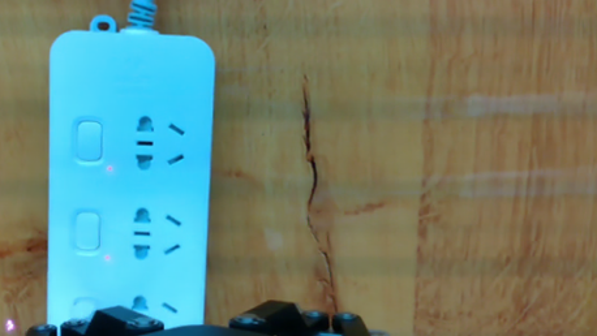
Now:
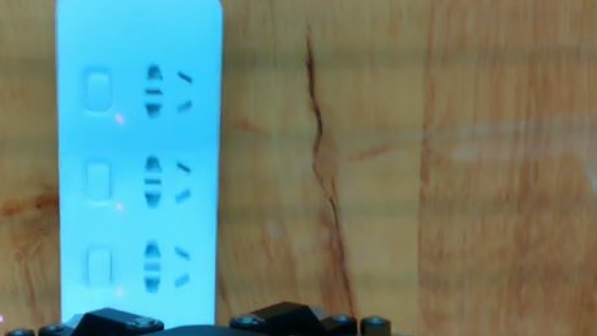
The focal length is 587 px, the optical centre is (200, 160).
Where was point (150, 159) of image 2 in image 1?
[140, 210]
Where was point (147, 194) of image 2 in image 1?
[136, 245]
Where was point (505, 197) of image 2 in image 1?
[505, 255]
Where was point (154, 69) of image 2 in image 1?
[145, 120]
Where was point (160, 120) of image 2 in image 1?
[151, 172]
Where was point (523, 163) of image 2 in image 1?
[525, 221]
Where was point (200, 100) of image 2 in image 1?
[191, 153]
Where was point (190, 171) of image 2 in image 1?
[181, 224]
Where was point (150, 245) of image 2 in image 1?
[138, 299]
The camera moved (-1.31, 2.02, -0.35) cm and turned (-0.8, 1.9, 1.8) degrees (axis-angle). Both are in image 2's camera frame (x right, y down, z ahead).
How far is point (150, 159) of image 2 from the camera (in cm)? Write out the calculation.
Match in image 1: (140, 210)
Lens distortion: small
With the camera's turn undone = (140, 210) rotated by (0.8, -1.9, -1.8) degrees = (122, 204)
Parallax in y = 204 - 159 = 45 px
Pixels from centre = 204 - 160 = 44 px
Depth = (focal length * move down - pixels from centre * move ahead) / parallax = (587 * 2.02 - 44 * (-0.35)) / 45 = (1185.74 - (-15.4)) / 45 = 1201.14 / 45 = 26.7 cm
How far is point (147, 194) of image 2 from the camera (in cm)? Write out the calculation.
Match in image 1: (136, 245)
Lens distortion: small
With the camera's turn undone = (136, 245) rotated by (0.8, -1.9, -1.8) degrees = (119, 239)
Parallax in y = 239 - 194 = 45 px
Pixels from centre = 239 - 160 = 79 px
Depth = (focal length * move down - pixels from centre * move ahead) / parallax = (587 * 2.02 - 79 * (-0.35)) / 45 = (1185.74 - (-27.65)) / 45 = 1213.39 / 45 = 27.0 cm
